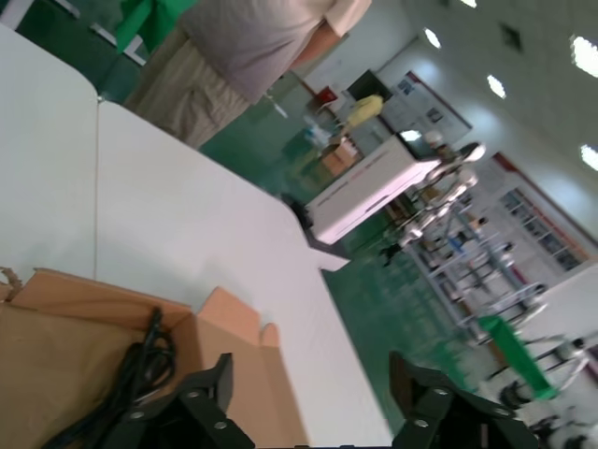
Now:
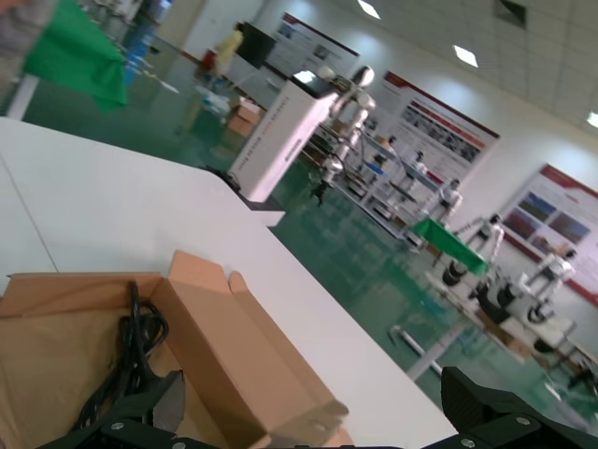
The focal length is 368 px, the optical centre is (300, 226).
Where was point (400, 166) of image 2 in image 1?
[483, 251]
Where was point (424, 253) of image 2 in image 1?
[484, 351]
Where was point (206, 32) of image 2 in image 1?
[331, 71]
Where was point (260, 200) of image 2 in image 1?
[328, 242]
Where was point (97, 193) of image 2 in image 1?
[169, 198]
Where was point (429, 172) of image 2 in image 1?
[514, 267]
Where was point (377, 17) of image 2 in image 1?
[503, 97]
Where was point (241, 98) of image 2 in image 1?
[342, 138]
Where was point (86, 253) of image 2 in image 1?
[130, 259]
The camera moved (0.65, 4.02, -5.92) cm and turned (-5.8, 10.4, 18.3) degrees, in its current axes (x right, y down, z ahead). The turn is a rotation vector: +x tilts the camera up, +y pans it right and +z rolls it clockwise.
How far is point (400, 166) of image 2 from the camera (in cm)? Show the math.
In image 1: (483, 251)
Lens distortion: small
Without the rotation = (483, 251) rotated by (5.8, -10.4, -18.3) degrees = (401, 169)
Shift in y = 169 − 166 = 3 px, too small to triangulate
Depth ≈ 483.5 cm
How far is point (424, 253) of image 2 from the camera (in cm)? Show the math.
In image 1: (484, 351)
Lens distortion: small
Without the rotation = (484, 351) rotated by (5.8, -10.4, -18.3) degrees = (426, 256)
Shift in y = 256 − 253 = 3 px, too small to triangulate
Depth ≈ 454.4 cm
